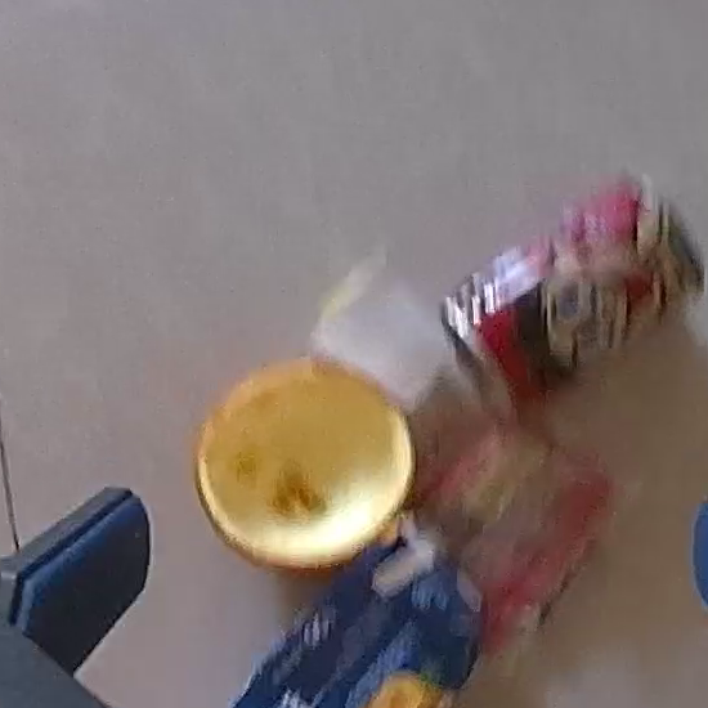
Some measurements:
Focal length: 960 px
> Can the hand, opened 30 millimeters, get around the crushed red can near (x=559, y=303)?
No
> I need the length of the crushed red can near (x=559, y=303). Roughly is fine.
It's 87 millimeters long.
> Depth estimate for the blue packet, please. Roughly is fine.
Maybe 273 millimeters.
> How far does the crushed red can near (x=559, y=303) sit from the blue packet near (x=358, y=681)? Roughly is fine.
Looks like 138 millimeters.
